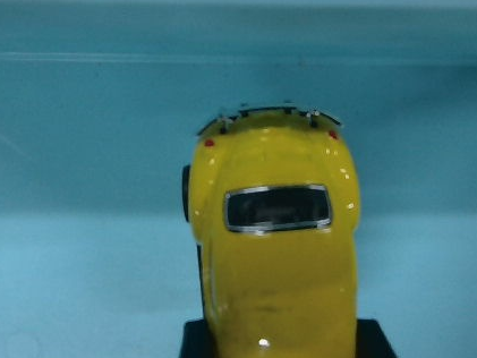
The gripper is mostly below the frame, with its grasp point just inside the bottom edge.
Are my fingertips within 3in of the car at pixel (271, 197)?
yes
